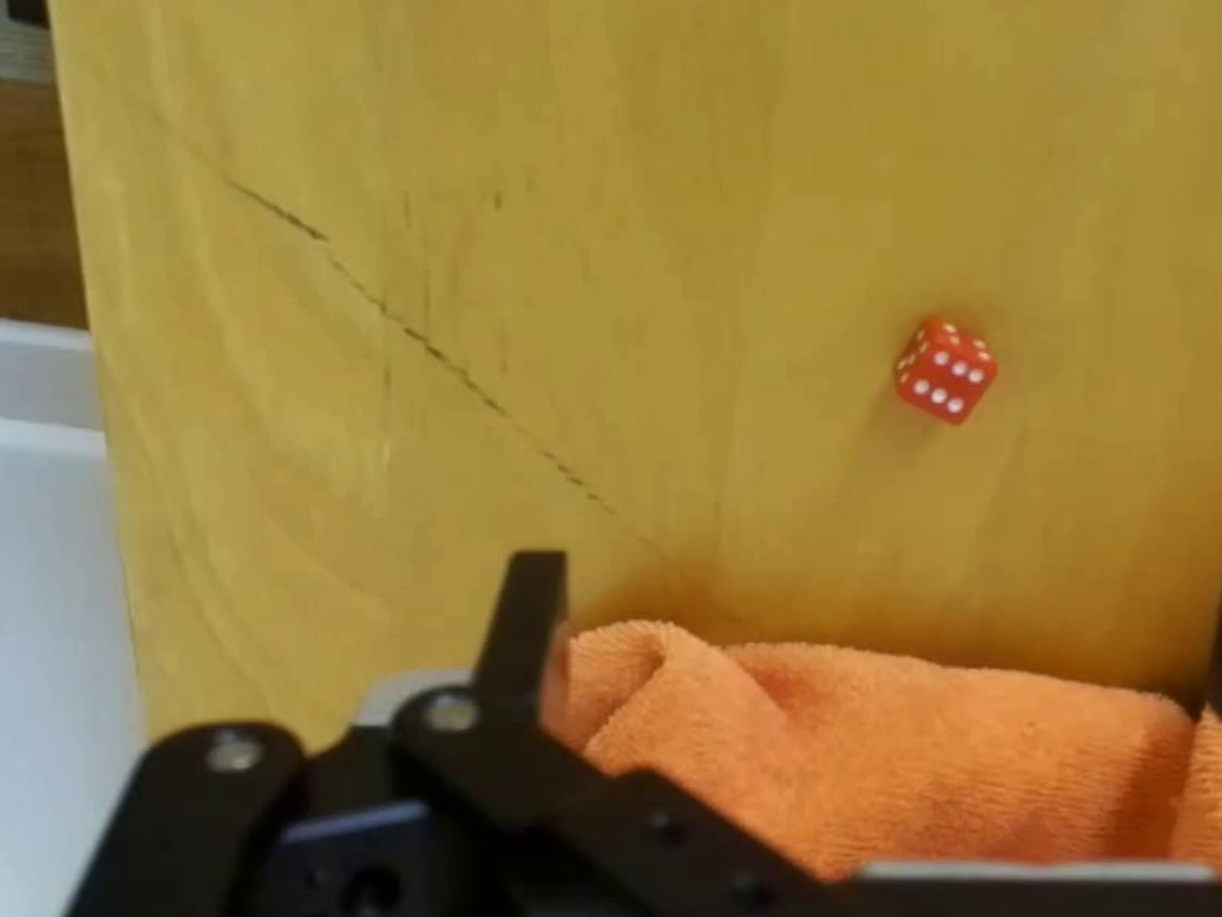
(1) Give me the signed offset of the small red die from the camera along each of the axes x right, y down, z forward, in centimeters.
Solution: (5.8, -2.3, 25.0)
